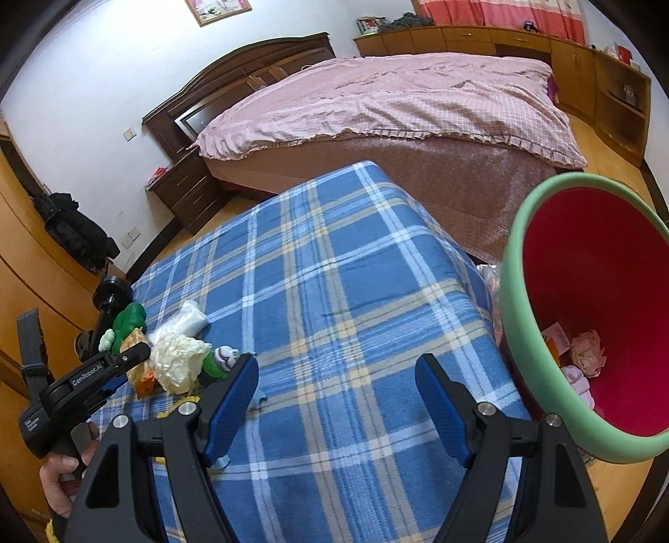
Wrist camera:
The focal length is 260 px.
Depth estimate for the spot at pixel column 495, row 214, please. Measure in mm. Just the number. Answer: 504
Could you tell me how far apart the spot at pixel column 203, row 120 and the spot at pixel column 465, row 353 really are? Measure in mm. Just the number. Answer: 2196
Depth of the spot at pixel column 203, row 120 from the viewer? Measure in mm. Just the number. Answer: 1472
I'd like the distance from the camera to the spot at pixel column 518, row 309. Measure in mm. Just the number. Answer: 128
